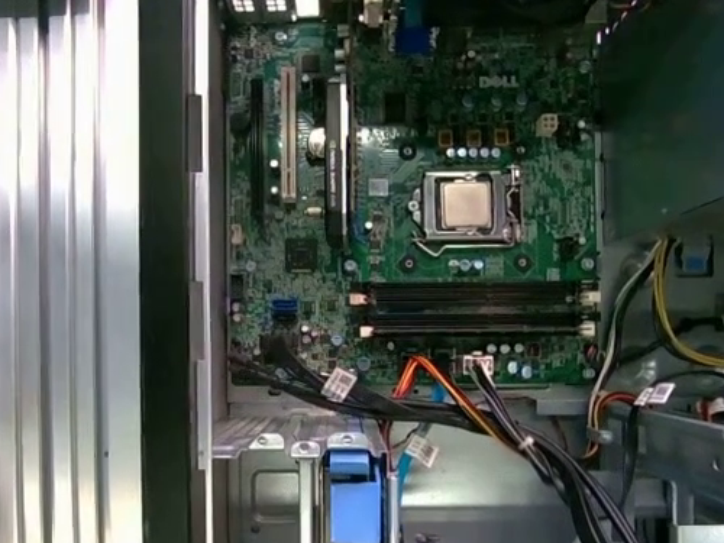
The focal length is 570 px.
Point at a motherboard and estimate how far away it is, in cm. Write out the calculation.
Pixel: (411, 188)
Opposite edges: (229, 201), (597, 201)
Apparent size = 597 - 229 = 368 px
Actual size ~ 24.5 cm
Depth = focal length * actual size / apparent size = 570 * 24.5 / 368 = 37.9 cm
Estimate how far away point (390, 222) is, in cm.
38.0
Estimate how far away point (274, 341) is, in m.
0.337
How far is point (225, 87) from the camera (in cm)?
38.2
